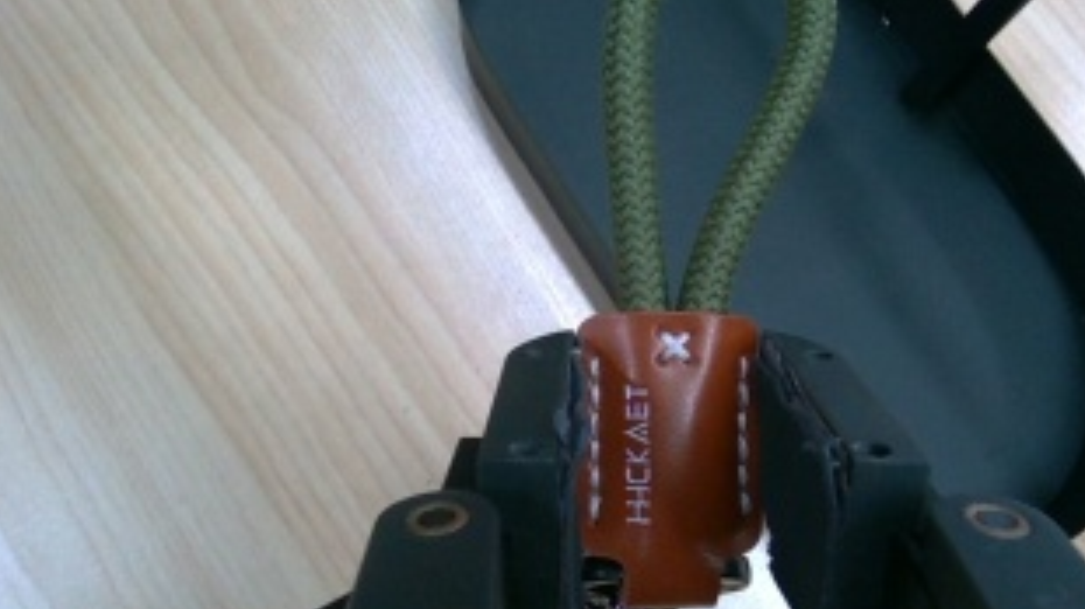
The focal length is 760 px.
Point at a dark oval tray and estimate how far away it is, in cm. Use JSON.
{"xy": [943, 257], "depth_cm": 27.3}
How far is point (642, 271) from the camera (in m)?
0.097
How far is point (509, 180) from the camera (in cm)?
26.2
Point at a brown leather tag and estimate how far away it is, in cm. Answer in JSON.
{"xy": [670, 467], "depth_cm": 9.2}
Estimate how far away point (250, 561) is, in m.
0.228
